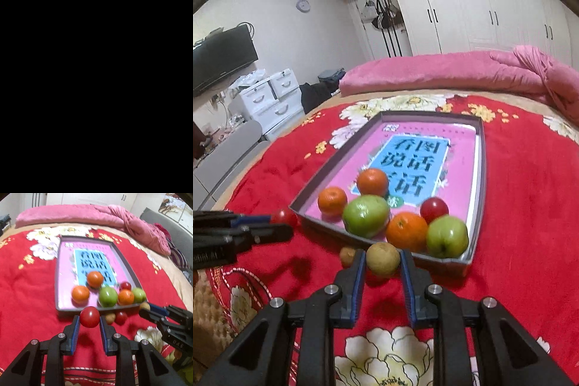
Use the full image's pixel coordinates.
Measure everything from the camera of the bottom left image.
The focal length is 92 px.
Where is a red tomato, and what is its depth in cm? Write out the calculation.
Location: (89, 319)
Opposite edges: (89, 328), (90, 306)
Size in pixels = sqrt((90 - 89)**2 + (328 - 306)**2) = 22 px
Actual size ~ 2.9 cm
Depth = focal length * actual size / size in pixels = 92 * 2.9 / 22 = 12.1 cm
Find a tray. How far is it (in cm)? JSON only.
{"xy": [68, 311], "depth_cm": 15.5}
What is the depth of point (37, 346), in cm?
6.0
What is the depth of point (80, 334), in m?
0.167
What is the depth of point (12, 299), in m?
0.156
